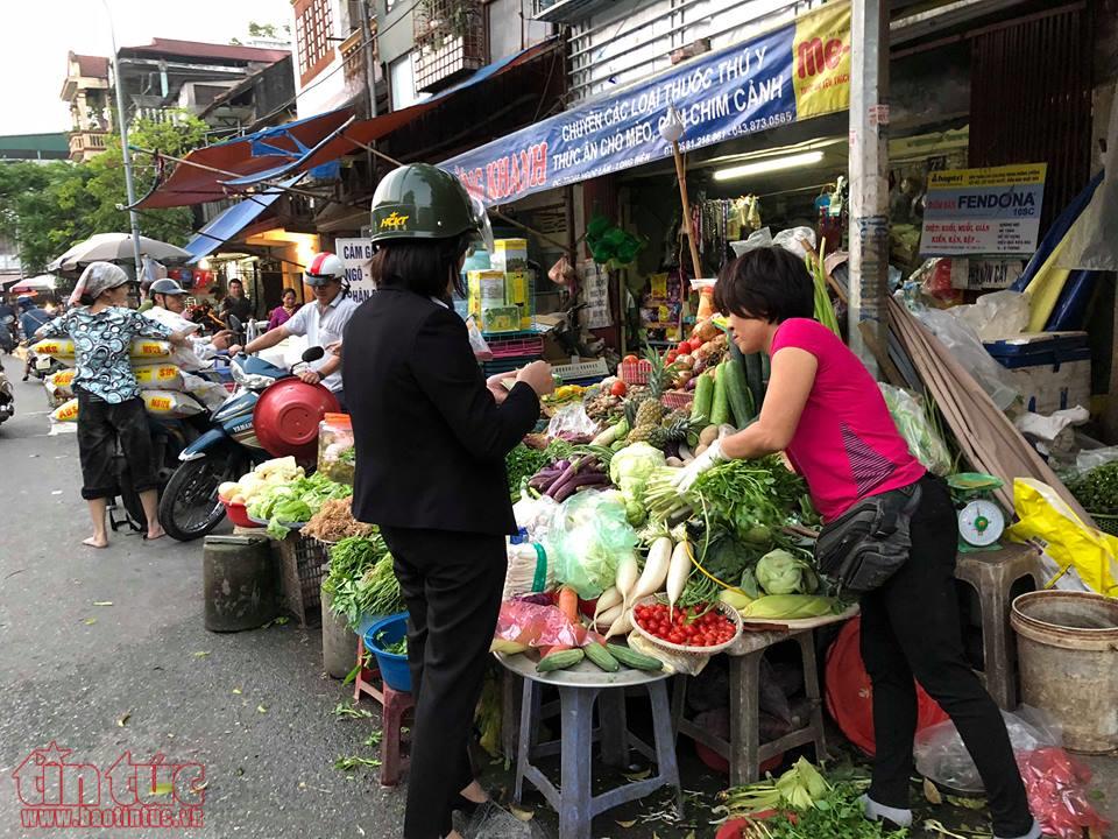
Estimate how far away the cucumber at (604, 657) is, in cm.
283.0
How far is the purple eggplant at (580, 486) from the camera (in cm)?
428.5
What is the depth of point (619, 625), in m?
3.12
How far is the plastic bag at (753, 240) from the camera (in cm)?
429.3
